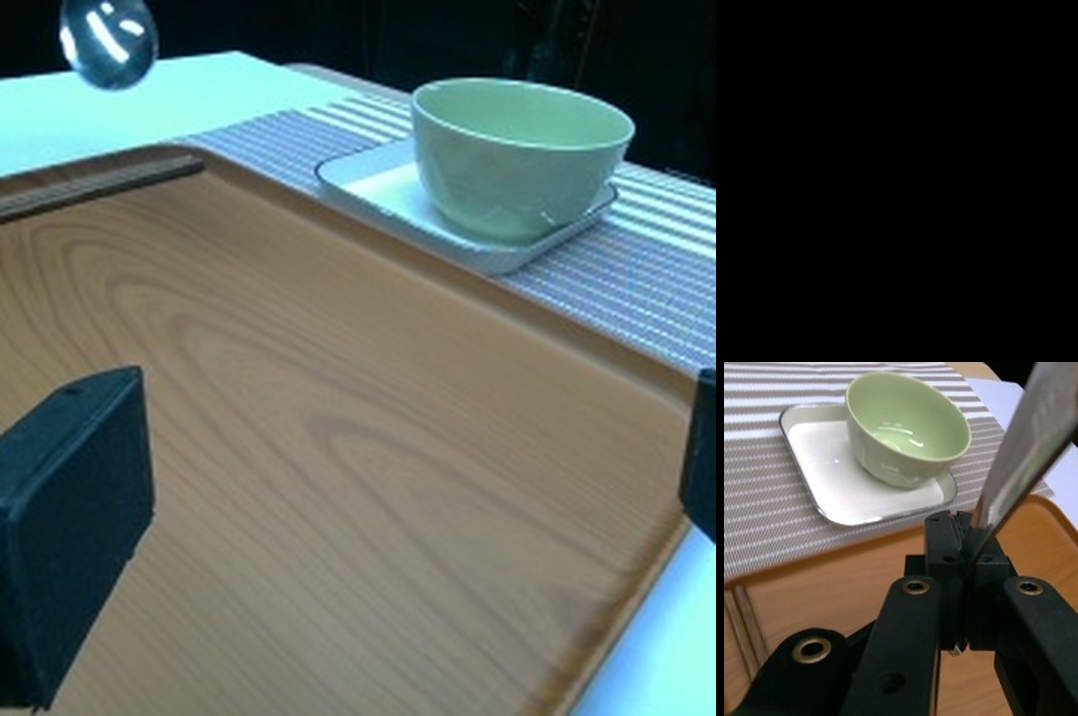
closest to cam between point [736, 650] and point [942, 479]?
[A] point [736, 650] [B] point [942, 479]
[A] point [736, 650]
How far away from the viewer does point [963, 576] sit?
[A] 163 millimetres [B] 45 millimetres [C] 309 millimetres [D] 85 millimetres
[D] 85 millimetres
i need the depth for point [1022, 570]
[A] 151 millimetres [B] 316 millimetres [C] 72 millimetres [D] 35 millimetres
[B] 316 millimetres
